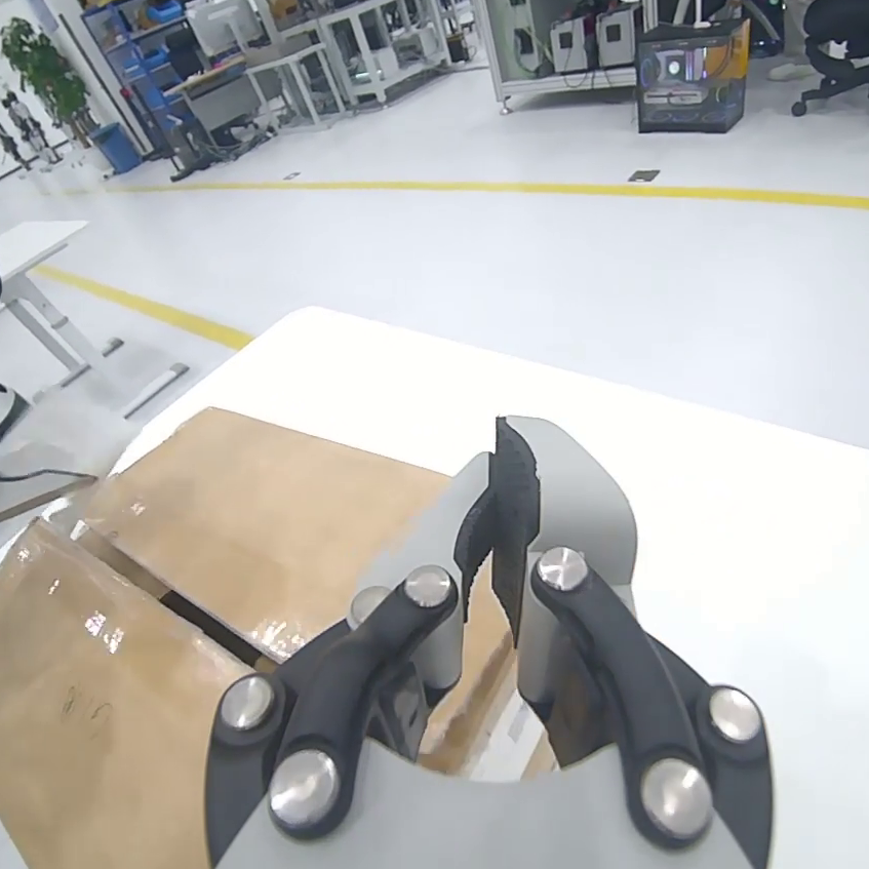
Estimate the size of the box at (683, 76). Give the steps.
Physical size ≈ 51.3 cm
Opposite edges: (637, 77), (746, 75)
Size in pixels = √((746 - 637)² + (77 - 75)²) = 109 px
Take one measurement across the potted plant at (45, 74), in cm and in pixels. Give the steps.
Physical size ≈ 121.0 cm
Opposite edges: (5, 26), (91, 130)
Size in pixels = √((91 - 5)² + (130 - 26)²) = 135 px
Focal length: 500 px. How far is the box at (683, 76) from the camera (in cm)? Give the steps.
Distance = focal length × physical size / size in pixels = 500 × 51.3 / 109 = 235.3 cm
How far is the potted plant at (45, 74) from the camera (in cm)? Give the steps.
Distance = focal length × physical size / size in pixels = 500 × 121.0 / 135 = 448.1 cm
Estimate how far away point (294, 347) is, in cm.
72.8
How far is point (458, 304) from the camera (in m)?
1.863
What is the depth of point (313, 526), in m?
0.262
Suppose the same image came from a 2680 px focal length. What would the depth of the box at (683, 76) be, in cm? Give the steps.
Distance = focal length × physical size / size in pixels = 2680 × 51.3 / 109 = 1261.3 cm
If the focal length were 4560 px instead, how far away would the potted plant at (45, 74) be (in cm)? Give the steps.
Distance = focal length × physical size / size in pixels = 4560 × 121.0 / 135 = 4087.1 cm
